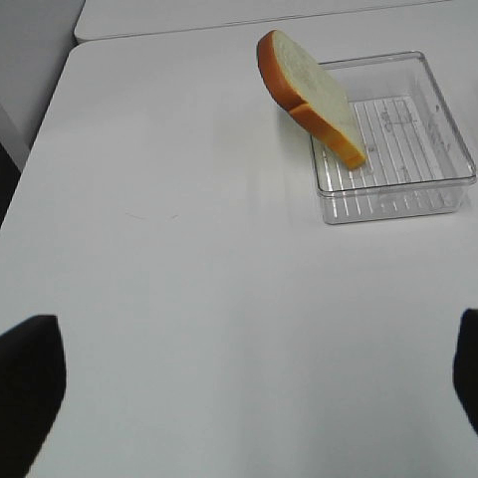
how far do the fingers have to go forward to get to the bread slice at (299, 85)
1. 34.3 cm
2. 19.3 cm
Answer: 1. 34.3 cm
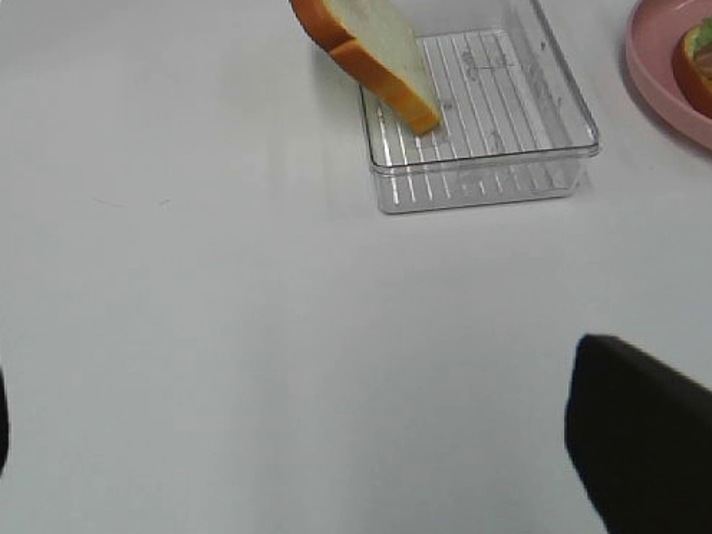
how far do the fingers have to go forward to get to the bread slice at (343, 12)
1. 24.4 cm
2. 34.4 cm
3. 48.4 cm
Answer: 2. 34.4 cm
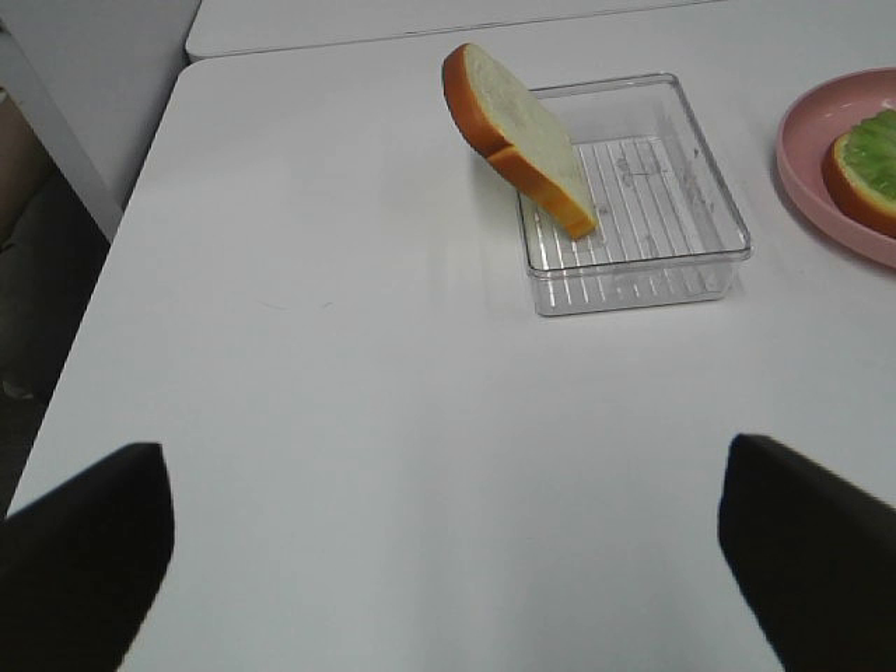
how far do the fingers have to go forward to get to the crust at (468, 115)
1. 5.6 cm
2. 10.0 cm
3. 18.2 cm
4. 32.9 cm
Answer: 4. 32.9 cm
